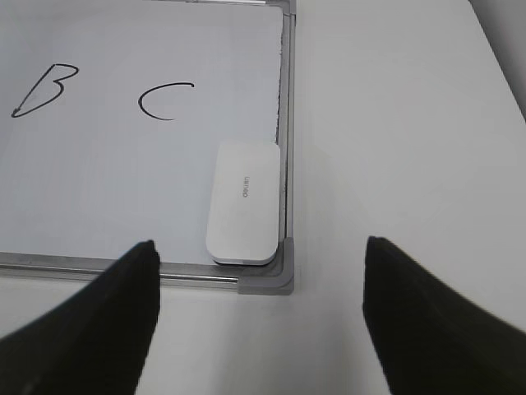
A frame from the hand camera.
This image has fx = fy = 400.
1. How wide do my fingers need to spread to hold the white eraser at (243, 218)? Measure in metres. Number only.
0.059
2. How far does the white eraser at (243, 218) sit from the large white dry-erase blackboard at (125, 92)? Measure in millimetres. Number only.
242
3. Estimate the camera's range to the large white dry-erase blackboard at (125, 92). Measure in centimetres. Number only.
47.9
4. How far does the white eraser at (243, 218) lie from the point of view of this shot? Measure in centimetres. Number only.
34.4
